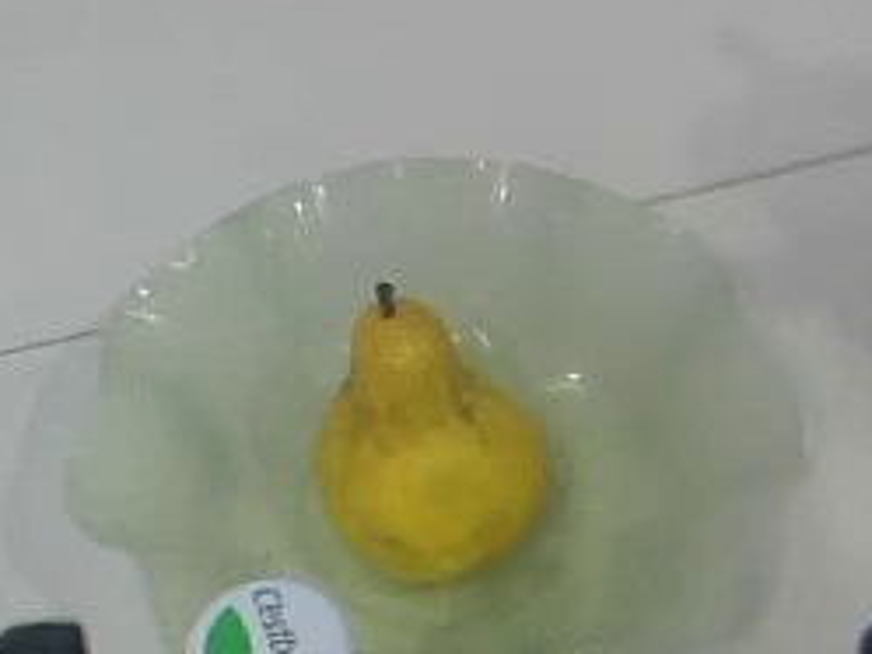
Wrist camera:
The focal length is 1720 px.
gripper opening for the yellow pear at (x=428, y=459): 6.8 centimetres
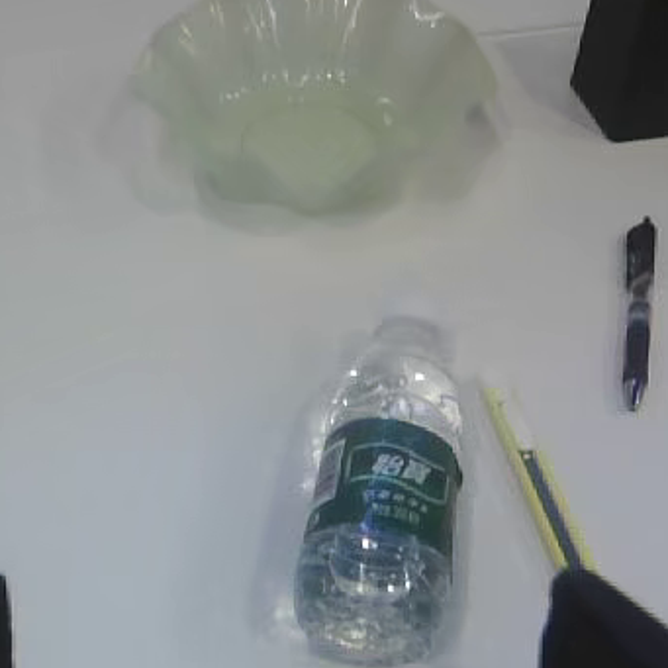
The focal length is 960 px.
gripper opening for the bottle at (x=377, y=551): 5.7 centimetres
